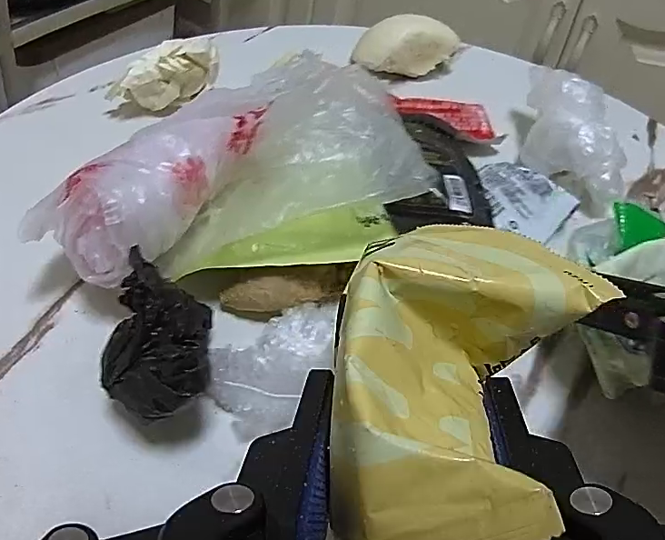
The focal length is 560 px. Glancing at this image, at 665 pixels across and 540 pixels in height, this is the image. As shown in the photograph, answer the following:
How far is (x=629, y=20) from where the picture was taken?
692 mm

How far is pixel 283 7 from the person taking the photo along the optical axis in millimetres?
1058

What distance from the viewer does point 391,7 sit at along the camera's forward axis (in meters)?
0.923

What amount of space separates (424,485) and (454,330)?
0.037m

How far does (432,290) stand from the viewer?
0.107m

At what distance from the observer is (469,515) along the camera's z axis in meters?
0.074

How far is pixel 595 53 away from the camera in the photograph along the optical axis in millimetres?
755

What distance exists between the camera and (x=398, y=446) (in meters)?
0.084

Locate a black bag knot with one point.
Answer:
(154,351)

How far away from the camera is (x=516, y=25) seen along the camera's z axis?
0.808 metres

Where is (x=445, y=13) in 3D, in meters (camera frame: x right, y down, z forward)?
(0.175, -0.414, 0.868)

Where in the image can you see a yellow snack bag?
(441, 405)

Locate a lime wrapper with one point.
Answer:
[286,242]

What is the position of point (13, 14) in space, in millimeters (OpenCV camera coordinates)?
(-510, -387, 750)
